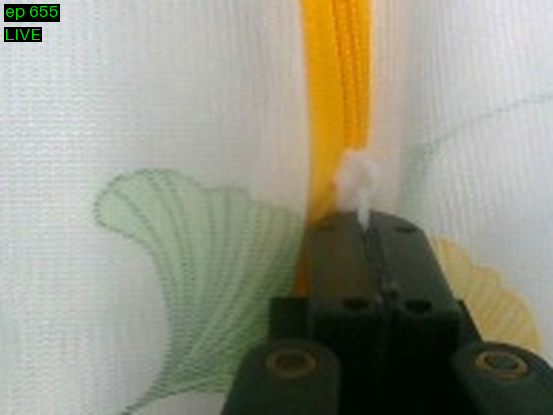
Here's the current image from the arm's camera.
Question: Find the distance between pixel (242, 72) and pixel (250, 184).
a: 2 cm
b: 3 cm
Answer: a

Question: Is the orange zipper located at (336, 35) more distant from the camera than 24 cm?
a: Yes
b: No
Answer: b

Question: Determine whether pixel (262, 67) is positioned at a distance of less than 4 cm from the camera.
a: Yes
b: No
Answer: b

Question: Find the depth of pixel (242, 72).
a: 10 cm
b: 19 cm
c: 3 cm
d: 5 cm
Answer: a

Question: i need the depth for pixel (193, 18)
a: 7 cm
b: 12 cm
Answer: b

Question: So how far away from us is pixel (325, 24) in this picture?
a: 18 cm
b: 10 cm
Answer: b

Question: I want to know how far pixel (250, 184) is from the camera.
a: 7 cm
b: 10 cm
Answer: b

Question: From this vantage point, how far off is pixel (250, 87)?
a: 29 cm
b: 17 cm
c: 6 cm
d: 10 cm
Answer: d

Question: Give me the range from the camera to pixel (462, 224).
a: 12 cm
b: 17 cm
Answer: a

